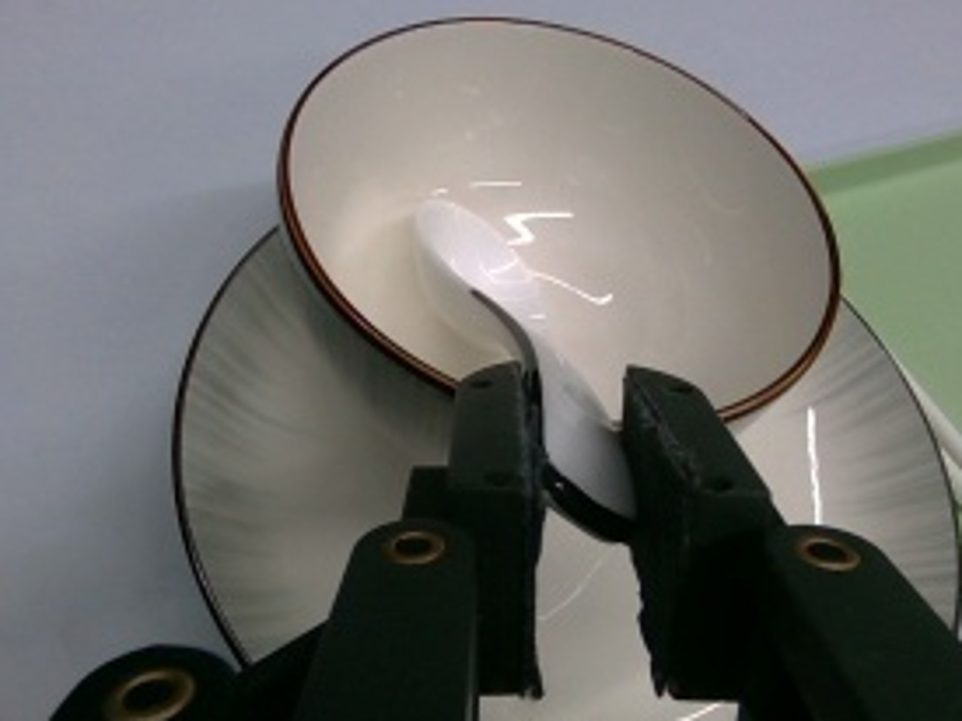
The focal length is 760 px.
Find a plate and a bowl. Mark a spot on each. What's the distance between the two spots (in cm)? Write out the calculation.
Plate: at (309, 428), depth ≈ 18.1 cm
Bowl: at (515, 117), depth ≈ 19.0 cm
Offset across the image ≈ 9.2 cm
Depth offset = 19.0 − 18.1 = 0.9 cm
Straight-line distance = √(offset across the image² + depth offset²) = √(9.2² + 0.9²) = 9.2 cm
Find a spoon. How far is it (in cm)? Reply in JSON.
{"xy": [474, 267], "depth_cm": 18.1}
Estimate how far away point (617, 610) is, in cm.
17.8
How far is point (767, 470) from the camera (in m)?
0.20
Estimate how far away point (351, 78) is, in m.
0.16
